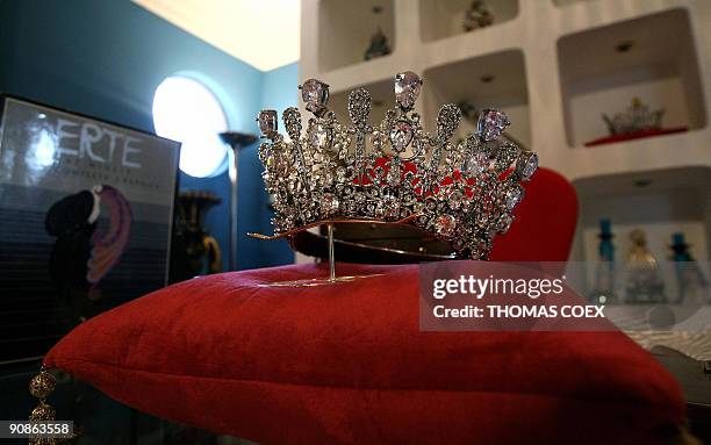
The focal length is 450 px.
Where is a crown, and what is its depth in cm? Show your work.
Location: (394, 169)
Edge pixels: (259, 150), (522, 185)
Size in the image = √((522 − 259)² + (185 − 150)²) = 265 px
Actual size ≈ 18.0 cm
Distance from the camera = focal length × actual size ÷ size in the image = 450 × 18.0 ÷ 265 = 30.6 cm
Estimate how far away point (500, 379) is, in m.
0.185
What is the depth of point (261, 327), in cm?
21.8
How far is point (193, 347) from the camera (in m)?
0.223
